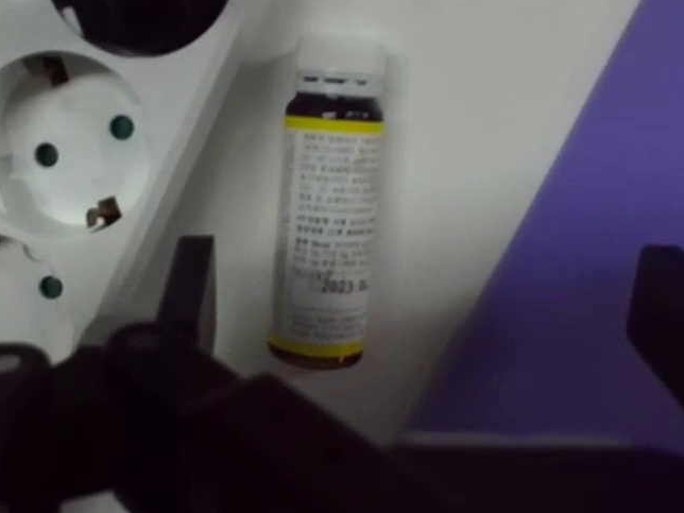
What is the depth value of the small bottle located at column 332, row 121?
17.7cm
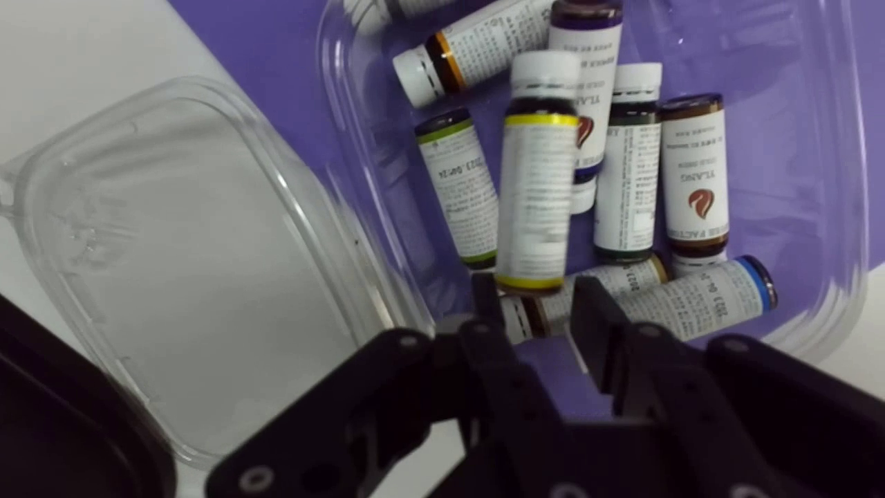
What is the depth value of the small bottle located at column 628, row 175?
19.6cm
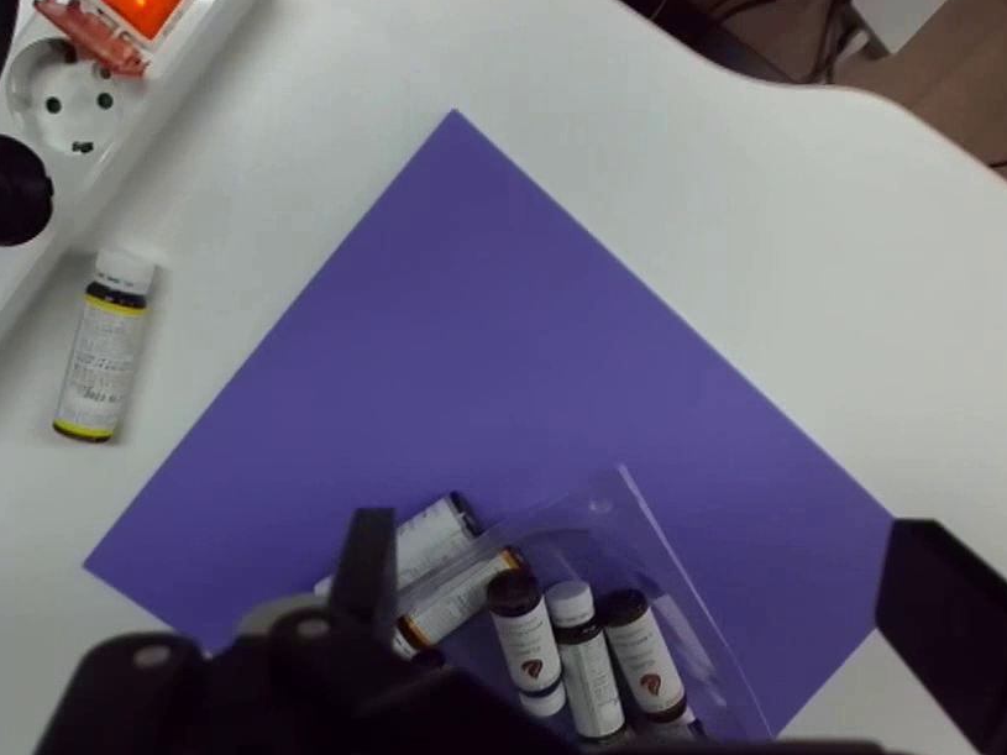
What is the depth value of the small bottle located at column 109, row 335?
36.6cm
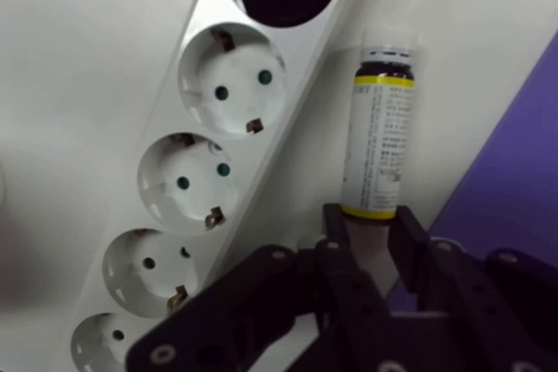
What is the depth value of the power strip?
16.0cm
